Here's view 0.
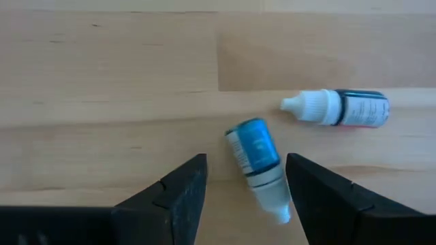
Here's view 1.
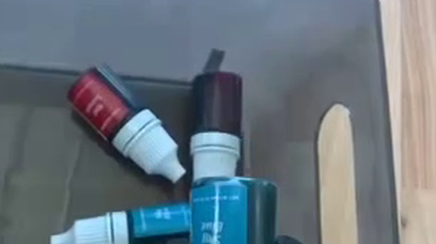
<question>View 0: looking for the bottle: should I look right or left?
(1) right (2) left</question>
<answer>(1) right</answer>
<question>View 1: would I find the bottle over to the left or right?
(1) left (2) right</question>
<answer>(1) left</answer>
